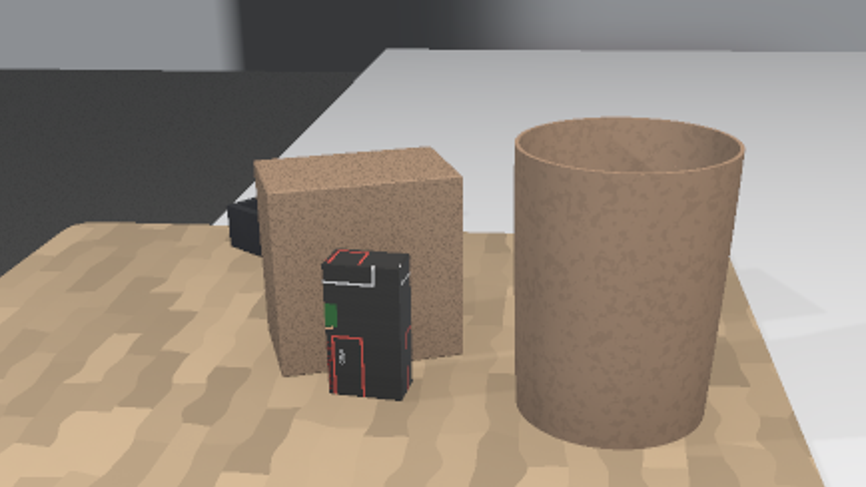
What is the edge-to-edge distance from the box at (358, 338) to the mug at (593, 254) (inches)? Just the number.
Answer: 1.8
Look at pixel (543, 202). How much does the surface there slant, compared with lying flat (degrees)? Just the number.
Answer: 89
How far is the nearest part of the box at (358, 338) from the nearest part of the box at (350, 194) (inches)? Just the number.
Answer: 0.2
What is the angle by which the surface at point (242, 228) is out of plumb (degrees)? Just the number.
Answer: 0
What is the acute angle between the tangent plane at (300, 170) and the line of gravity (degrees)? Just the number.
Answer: 90
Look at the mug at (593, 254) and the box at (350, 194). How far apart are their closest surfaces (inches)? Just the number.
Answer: 1.4
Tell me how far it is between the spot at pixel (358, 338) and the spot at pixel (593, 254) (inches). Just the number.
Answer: 4.7
